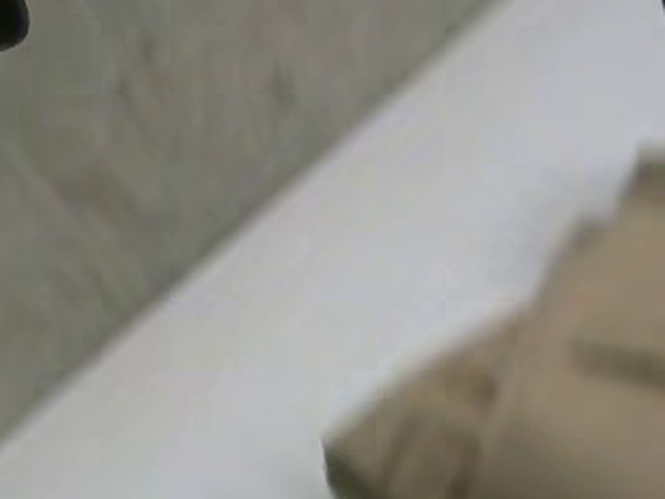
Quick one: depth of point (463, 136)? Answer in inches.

23.5 in.

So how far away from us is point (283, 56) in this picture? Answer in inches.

28.1 in.

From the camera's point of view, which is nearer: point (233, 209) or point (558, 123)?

Point (558, 123).

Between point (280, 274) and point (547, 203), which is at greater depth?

Point (280, 274).

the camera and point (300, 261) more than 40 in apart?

No.

